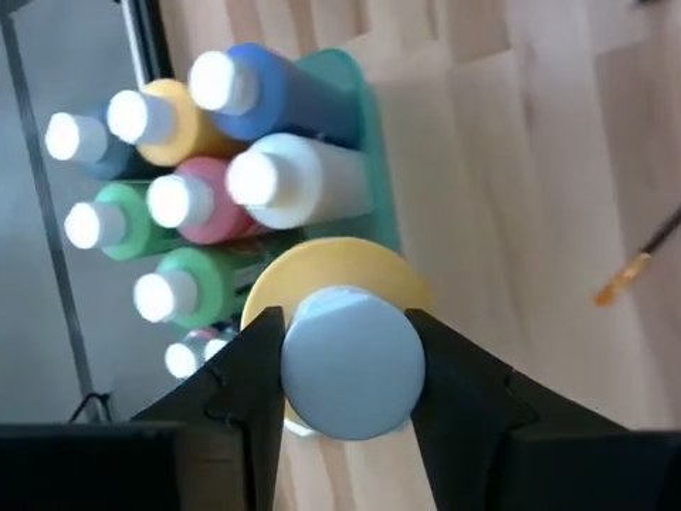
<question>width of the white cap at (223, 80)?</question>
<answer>3.3 cm.</answer>
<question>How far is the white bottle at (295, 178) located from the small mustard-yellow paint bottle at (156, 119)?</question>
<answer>8.3 cm.</answer>
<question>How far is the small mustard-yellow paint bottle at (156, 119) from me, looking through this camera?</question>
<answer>24.2 cm.</answer>
